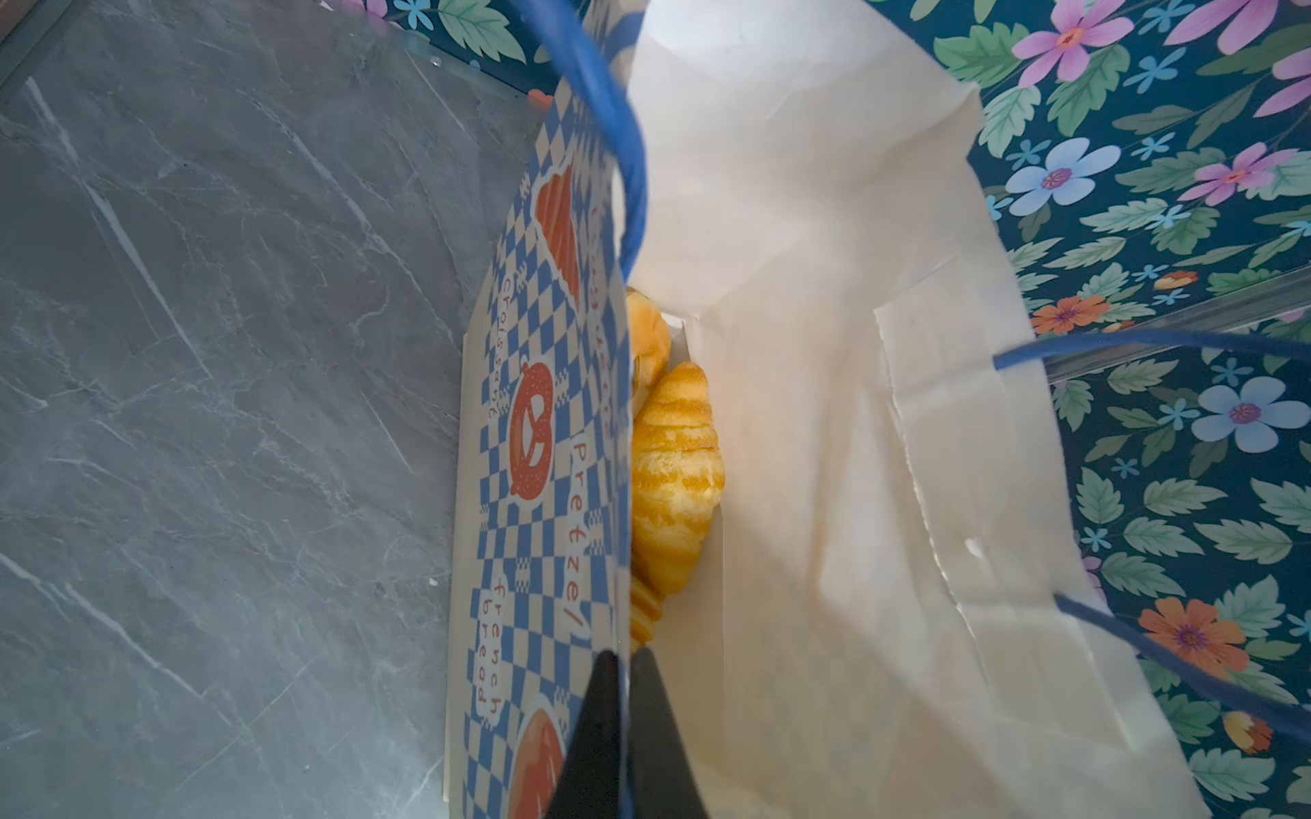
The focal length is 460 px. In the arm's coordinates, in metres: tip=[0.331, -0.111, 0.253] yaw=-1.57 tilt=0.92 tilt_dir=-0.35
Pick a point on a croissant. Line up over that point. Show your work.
Croissant: pixel (676, 441)
Going straight down, the gripper lands at: (474, 628)
Offset right in the picture: about 0.091 m
Offset up in the picture: about 0.098 m
Picture right, in the arm's axes = (cos(yaw), sin(yaw)) = (cos(-1.57), sin(-1.57)) = (0.001, -1.000)
Picture up, in the arm's axes = (-sin(yaw), cos(yaw)) = (1.000, 0.001)
Move = offset right * picture right + offset up * picture up = 0.091 * (0.001, -1.000) + 0.098 * (1.000, 0.001) = (0.098, -0.091) m
Goal = tip + move = (0.331, -0.111) + (0.098, -0.091) = (0.429, -0.202) m
Length of the move = sqrt(0.098^2 + (-0.091)^2) = 0.134 m
Lined up before the move (within 0.02 m)? 0.134 >= 0.02, so no
